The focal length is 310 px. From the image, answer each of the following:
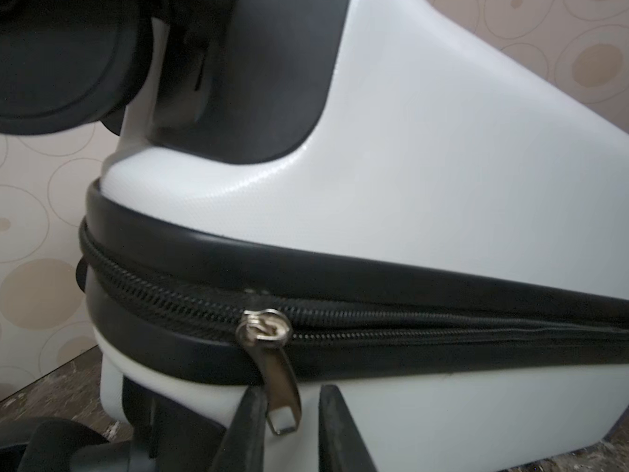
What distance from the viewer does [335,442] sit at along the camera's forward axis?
0.073m

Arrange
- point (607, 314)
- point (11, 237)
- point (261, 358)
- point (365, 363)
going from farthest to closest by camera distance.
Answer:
point (11, 237)
point (607, 314)
point (365, 363)
point (261, 358)

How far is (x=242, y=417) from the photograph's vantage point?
0.078 m

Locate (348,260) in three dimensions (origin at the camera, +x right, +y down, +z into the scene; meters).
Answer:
(0.010, 0.007, 0.100)

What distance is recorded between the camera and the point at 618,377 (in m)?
0.225

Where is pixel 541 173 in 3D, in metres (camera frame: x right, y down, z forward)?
(0.088, -0.023, 0.130)

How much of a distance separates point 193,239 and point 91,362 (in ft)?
1.657

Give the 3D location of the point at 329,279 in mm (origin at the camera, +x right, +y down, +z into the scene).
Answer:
(4, 12, 99)

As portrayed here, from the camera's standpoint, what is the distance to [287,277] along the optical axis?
93 millimetres

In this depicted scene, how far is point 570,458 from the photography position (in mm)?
264

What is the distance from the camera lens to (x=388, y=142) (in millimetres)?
97

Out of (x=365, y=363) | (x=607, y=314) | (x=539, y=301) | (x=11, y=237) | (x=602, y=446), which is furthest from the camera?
(x=11, y=237)

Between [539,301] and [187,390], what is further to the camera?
[539,301]

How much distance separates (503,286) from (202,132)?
130 mm

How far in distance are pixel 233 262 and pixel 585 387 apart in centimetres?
23.5

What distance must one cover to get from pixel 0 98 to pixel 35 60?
0.012 m

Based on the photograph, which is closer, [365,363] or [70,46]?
[70,46]

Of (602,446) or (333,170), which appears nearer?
(333,170)

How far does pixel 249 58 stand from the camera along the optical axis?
3.10 inches

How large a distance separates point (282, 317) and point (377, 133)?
5.8 centimetres

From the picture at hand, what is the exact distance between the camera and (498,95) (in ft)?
0.360

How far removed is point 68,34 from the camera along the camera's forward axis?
0.210 feet

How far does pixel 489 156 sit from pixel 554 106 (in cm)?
3.4
